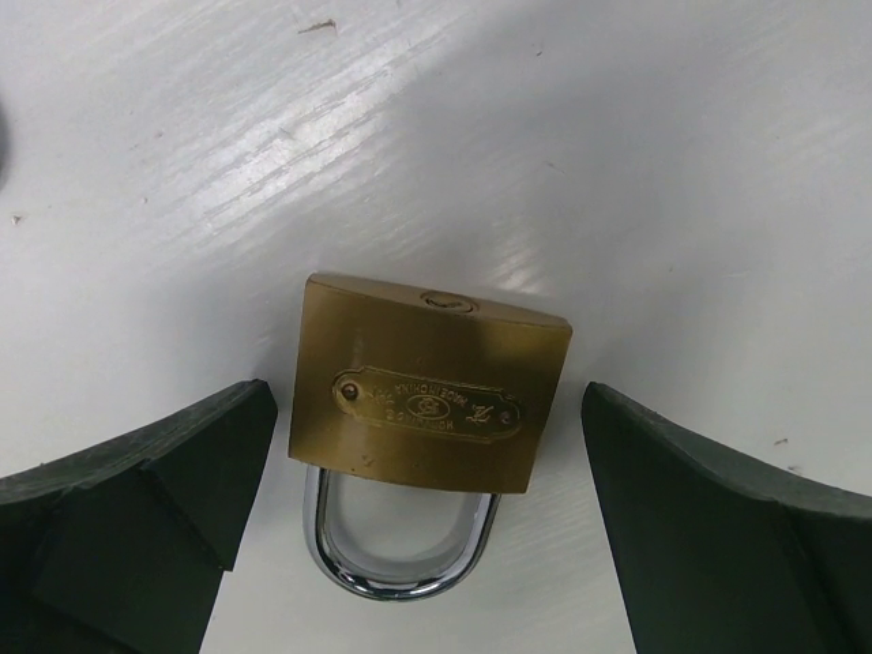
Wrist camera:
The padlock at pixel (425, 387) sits 13.3 cm from the camera.
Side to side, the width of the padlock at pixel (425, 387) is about 6.5 cm.
